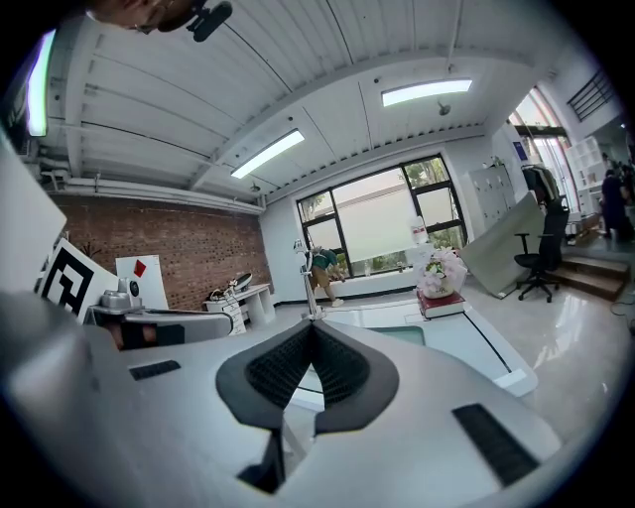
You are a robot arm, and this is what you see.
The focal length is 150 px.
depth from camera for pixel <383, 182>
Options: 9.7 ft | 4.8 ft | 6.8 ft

9.7 ft

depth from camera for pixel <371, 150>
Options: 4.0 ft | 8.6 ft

8.6 ft

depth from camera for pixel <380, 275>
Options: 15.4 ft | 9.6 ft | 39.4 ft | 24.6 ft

9.6 ft

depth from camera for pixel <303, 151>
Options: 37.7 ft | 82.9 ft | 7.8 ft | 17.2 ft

7.8 ft

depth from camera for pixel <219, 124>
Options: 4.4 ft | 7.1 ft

4.4 ft

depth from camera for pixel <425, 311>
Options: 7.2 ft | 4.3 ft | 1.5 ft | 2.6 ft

1.5 ft

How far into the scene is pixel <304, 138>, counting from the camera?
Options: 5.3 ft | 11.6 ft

5.3 ft

